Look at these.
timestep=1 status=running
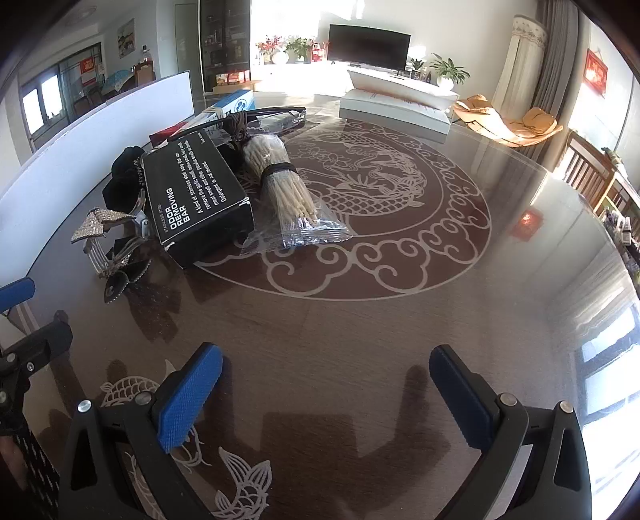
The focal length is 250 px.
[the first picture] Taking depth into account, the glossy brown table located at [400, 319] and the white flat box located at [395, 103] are 437 millimetres apart.
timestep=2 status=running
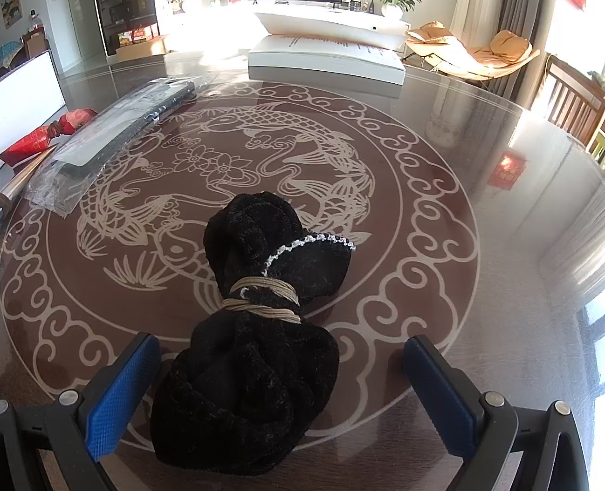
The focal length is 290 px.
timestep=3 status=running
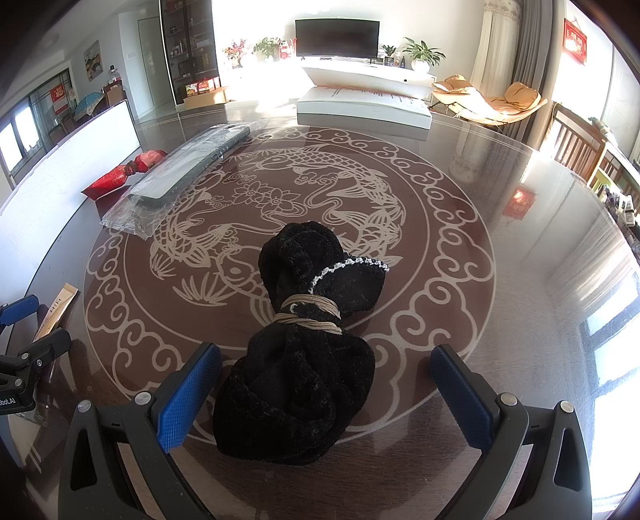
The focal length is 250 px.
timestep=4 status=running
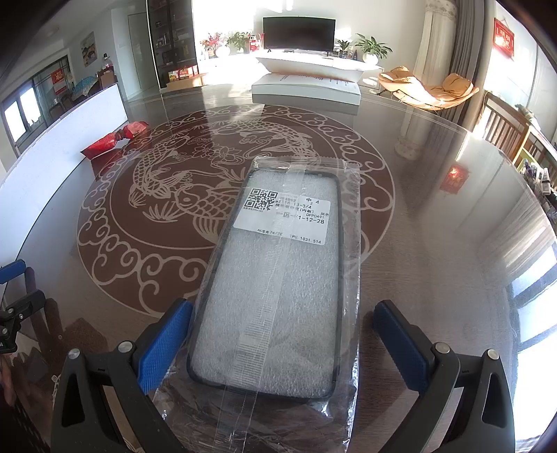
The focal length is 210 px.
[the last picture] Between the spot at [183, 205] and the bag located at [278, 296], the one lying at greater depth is the spot at [183, 205].
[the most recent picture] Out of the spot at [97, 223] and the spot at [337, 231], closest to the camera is the spot at [337, 231].
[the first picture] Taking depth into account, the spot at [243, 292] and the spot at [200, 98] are 3912 millimetres apart.
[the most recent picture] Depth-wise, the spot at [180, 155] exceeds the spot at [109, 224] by 62 millimetres.
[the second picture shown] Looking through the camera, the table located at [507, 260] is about 157 millimetres away.
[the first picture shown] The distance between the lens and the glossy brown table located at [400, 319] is 136 millimetres.
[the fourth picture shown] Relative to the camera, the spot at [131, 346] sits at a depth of 62 millimetres.
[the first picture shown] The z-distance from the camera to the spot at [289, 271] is 153 millimetres.
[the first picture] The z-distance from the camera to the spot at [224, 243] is 158 millimetres.
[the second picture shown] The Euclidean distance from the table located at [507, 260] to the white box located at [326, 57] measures 321 millimetres.
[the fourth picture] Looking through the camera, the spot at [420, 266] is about 134 millimetres away.
